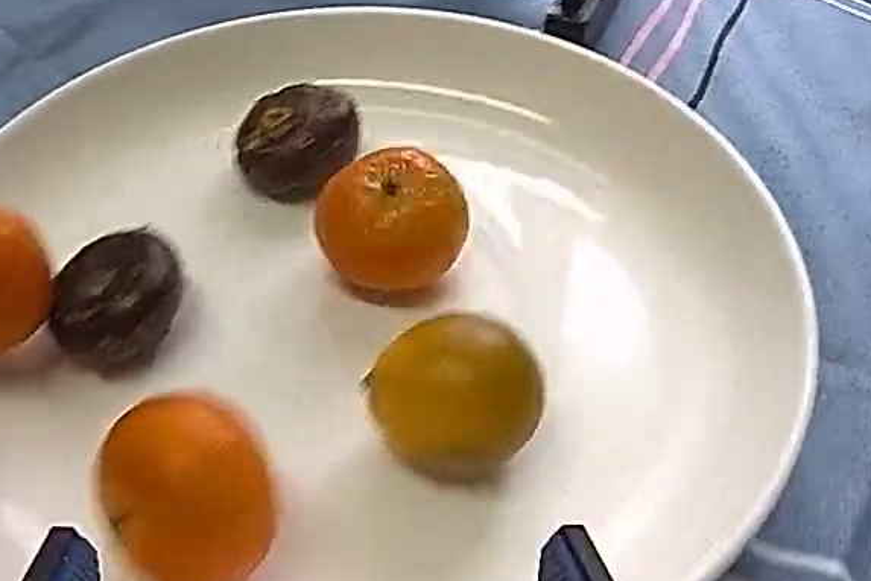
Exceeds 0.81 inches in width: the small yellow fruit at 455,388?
yes
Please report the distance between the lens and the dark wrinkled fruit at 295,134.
11.5 inches
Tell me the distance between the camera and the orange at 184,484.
7.4 inches
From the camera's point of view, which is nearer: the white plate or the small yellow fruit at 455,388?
the small yellow fruit
